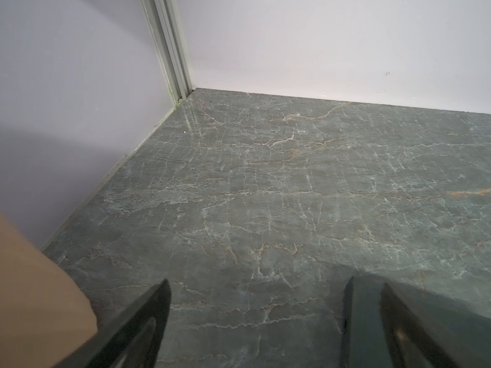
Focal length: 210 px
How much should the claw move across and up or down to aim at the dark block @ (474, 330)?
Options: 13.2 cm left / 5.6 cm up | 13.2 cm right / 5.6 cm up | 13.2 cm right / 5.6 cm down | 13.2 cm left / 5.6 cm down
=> 13.2 cm right / 5.6 cm down
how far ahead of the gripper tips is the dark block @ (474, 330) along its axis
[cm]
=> 1.7 cm.
